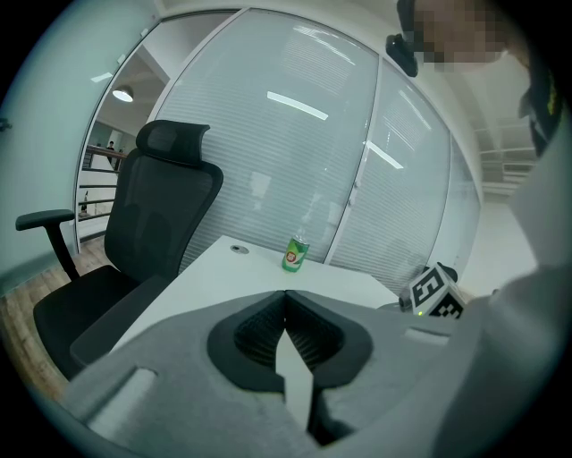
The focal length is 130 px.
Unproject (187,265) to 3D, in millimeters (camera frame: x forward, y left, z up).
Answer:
(587, 508, -200)

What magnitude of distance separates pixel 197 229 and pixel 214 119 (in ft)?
1.71

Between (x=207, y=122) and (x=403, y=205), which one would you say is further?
(x=403, y=205)

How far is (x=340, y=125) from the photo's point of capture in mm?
563

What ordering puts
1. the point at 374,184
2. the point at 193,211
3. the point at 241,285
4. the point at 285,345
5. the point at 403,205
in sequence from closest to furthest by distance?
the point at 285,345 < the point at 241,285 < the point at 193,211 < the point at 374,184 < the point at 403,205

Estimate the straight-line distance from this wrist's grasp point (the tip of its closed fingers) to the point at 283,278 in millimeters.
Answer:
286

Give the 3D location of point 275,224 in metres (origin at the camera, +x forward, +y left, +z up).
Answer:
(0.620, 0.049, 0.010)

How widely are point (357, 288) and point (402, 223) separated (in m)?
0.63

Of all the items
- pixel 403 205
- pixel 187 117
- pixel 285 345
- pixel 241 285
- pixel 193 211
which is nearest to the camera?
pixel 285 345

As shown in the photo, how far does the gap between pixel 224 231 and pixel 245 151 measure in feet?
1.22

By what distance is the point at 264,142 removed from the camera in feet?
1.77

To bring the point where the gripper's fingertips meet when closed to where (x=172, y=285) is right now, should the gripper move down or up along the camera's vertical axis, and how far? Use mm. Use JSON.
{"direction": "down", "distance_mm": 55}

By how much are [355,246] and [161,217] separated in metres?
0.90

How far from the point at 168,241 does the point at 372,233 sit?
37.84 inches

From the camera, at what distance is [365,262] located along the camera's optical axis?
29.12 inches

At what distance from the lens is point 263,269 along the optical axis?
0.39 m

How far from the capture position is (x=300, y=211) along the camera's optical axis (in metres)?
0.62

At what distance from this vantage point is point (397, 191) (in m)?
0.68

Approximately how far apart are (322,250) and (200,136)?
28.25 inches

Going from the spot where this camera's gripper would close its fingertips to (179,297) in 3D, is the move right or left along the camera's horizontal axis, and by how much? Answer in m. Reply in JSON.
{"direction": "left", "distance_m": 0.188}

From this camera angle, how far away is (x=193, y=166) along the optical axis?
1.349 ft

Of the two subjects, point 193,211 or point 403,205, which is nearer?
point 193,211

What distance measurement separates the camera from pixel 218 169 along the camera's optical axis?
0.43 meters

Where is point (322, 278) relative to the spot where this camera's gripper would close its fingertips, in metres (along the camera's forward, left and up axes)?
(0.351, -0.121, -0.136)

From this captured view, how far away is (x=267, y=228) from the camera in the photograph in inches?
24.33

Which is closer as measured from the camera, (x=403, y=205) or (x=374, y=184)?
(x=374, y=184)

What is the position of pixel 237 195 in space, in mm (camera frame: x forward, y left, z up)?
(570, 217, 136)
